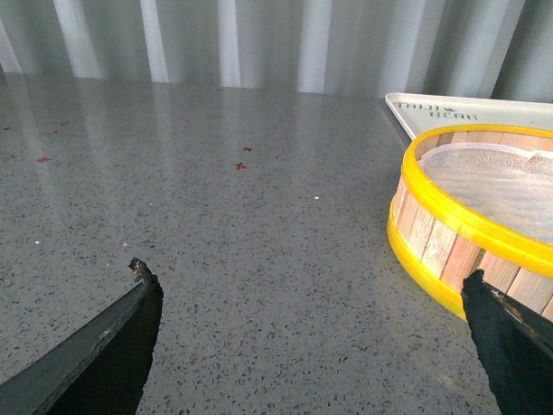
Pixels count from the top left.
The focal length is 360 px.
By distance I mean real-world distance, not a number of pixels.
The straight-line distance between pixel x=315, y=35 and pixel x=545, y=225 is 51.3 centimetres.
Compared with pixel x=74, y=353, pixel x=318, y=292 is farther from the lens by 17.8 centimetres.
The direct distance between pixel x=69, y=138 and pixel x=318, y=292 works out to 38.6 centimetres.
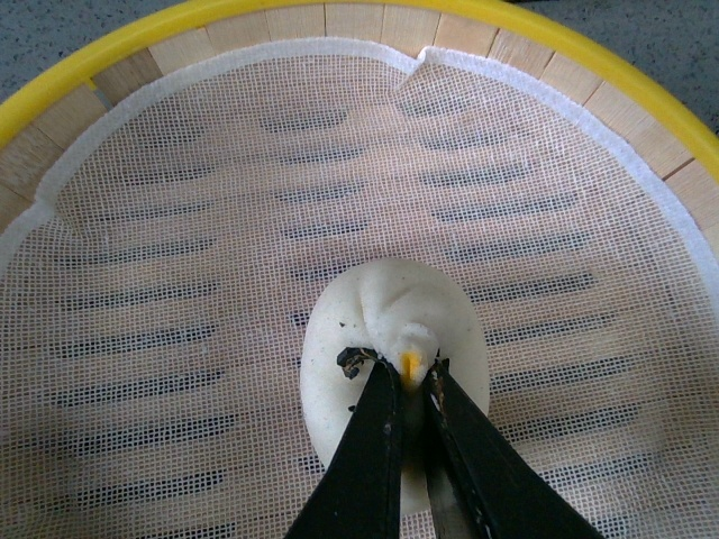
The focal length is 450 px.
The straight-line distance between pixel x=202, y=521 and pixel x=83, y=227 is 8.8 centimetres.
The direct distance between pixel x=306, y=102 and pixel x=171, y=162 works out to 4.8 centimetres.
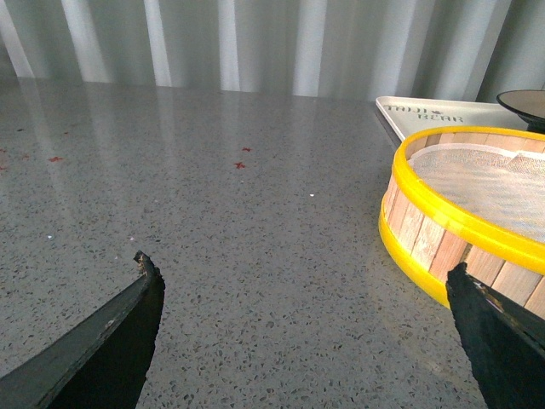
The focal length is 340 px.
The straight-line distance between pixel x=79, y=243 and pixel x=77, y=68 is 61.9 centimetres.
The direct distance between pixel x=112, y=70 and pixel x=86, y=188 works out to 48.0 centimetres.
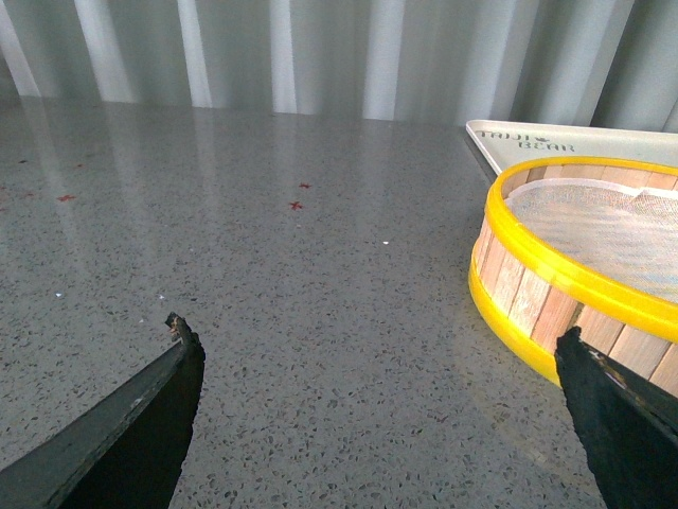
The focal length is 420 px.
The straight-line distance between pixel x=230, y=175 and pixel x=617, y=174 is 37.3 centimetres.
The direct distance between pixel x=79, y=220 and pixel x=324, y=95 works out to 46.2 centimetres.
